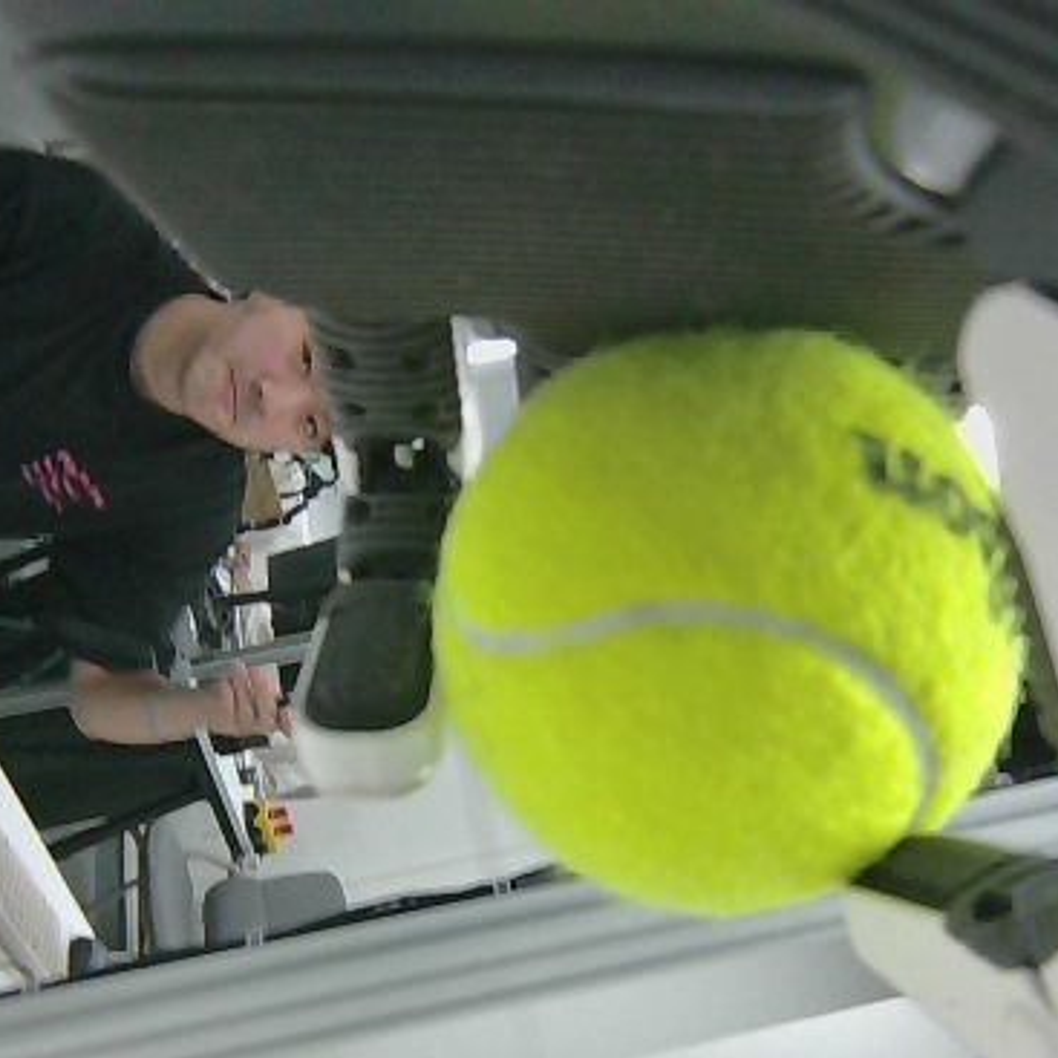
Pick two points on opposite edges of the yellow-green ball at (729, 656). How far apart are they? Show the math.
Physical span ≈ 5.0 cm
Edges: (729, 332), (729, 912)
Span in pixels = 912 - 332 = 580 px
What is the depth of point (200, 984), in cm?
64.0
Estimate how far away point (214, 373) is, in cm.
127.3
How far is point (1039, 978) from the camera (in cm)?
10.0
